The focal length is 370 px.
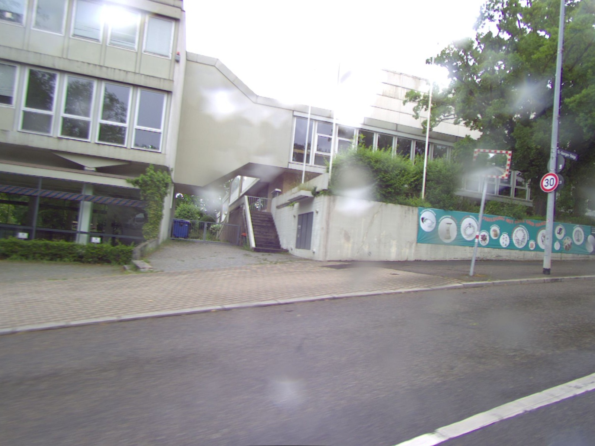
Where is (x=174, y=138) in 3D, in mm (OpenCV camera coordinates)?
(-7005, -4610, 20742)

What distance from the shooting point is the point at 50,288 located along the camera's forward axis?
271 inches

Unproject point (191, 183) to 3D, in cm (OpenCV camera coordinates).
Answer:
(-673, -242, 2315)

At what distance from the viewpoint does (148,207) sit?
16272mm

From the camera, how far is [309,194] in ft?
50.5

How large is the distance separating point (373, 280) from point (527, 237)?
12.6 metres

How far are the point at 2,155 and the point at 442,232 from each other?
732 inches

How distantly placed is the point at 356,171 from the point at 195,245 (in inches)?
322

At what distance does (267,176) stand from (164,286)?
2179 cm

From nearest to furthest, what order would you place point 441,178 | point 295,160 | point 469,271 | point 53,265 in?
1. point 469,271
2. point 53,265
3. point 441,178
4. point 295,160

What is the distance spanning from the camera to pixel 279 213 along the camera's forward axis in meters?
20.5

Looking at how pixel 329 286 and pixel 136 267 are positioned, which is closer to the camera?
pixel 329 286

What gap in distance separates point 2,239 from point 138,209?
632cm

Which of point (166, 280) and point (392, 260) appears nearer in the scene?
point (166, 280)

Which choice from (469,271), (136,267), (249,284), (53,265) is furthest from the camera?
(53,265)

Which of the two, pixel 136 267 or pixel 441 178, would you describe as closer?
pixel 136 267

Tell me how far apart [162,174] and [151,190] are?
2.77 ft

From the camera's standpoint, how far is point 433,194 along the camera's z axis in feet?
51.8

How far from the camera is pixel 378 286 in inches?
328

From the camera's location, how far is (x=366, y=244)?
14589 mm

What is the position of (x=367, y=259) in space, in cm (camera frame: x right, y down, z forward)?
(275, 136, 1435)

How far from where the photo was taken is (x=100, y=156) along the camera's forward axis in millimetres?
16314

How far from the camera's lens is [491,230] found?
16.8 m
